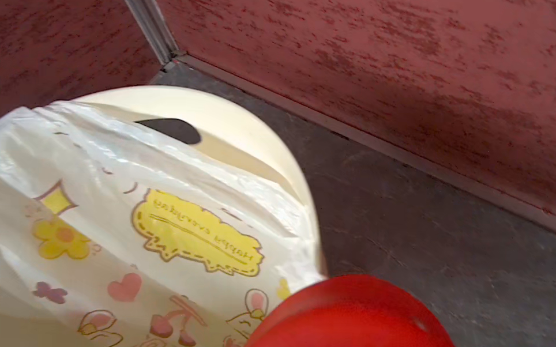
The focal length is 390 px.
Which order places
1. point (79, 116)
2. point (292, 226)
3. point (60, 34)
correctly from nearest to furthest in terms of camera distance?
1. point (292, 226)
2. point (79, 116)
3. point (60, 34)

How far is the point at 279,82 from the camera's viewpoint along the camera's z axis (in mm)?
689

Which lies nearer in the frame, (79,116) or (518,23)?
(79,116)

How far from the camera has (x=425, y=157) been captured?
0.56m

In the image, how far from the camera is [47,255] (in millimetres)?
306

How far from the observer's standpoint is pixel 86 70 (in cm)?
77.8

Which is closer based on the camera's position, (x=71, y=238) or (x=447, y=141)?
(x=71, y=238)

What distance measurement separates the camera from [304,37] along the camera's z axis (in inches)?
21.81

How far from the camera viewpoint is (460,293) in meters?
0.43

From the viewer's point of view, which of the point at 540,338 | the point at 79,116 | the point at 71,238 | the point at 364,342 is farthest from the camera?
the point at 540,338

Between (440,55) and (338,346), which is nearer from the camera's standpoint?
(338,346)

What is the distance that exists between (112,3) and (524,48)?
27.41 inches

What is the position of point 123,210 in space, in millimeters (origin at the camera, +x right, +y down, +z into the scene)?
(-114, 26, 321)

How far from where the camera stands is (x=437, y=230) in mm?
479

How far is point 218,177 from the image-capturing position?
0.26m

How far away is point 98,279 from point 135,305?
3.7 centimetres

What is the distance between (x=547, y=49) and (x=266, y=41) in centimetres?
41.1

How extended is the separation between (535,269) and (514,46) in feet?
0.81

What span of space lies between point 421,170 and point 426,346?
496 mm

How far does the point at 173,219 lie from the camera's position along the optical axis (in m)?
0.33

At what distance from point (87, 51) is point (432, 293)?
69.5 centimetres

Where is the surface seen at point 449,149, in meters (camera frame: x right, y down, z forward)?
(0.241, -0.032, 0.508)

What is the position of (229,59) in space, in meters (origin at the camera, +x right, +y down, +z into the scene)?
(-0.081, -0.199, 0.750)
